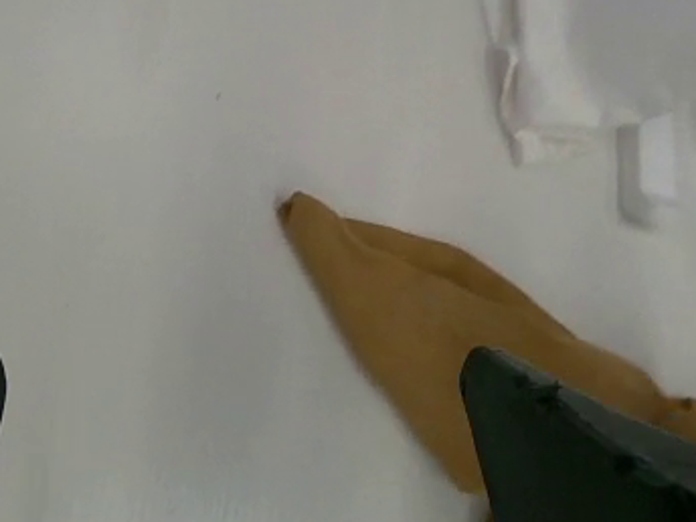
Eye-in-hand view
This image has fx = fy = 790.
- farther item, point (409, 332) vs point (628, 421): Point (409, 332)
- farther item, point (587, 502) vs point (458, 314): Point (458, 314)
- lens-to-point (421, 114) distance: 515 millimetres
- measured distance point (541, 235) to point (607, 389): 105 millimetres
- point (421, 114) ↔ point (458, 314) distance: 137 millimetres
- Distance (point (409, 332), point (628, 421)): 334 millimetres
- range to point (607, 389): 484 millimetres
